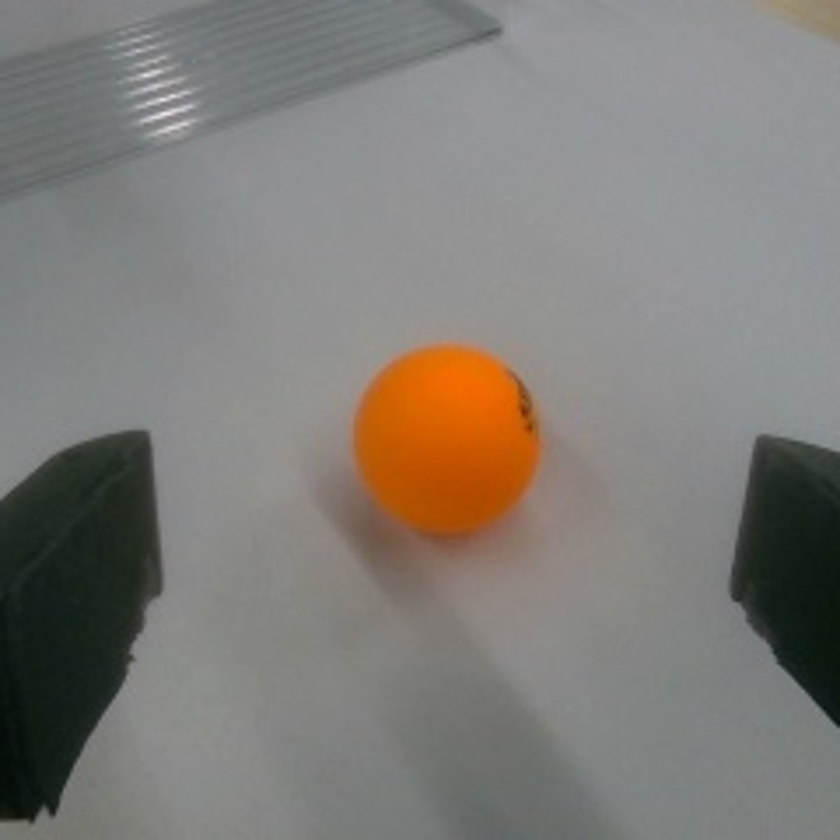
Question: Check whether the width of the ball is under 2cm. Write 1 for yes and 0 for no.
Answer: 0

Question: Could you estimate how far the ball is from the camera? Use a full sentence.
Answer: From the lens, the ball is about 15.2cm away.

